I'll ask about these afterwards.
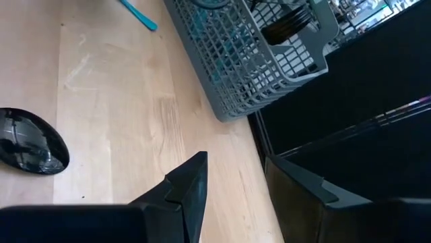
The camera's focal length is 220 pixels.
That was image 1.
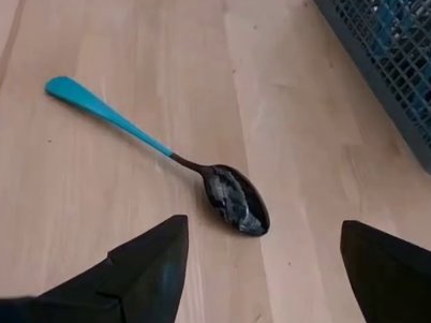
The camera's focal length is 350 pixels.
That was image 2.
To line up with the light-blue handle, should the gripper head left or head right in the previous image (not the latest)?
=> Left
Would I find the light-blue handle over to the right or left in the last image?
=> Left
